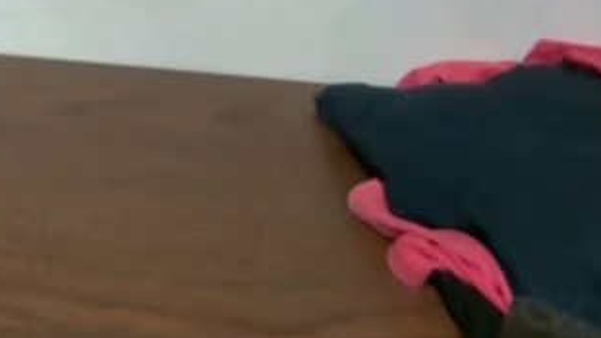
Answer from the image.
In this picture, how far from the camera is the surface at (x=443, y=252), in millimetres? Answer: The depth is 386 millimetres.
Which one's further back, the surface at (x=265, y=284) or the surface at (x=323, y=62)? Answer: The more distant is the surface at (x=323, y=62).
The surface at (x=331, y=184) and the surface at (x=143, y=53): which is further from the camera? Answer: My answer is the surface at (x=143, y=53).
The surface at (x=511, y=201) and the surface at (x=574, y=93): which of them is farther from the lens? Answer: The surface at (x=574, y=93), it's more distant.
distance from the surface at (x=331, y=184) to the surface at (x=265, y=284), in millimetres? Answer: Approximately 127 millimetres.
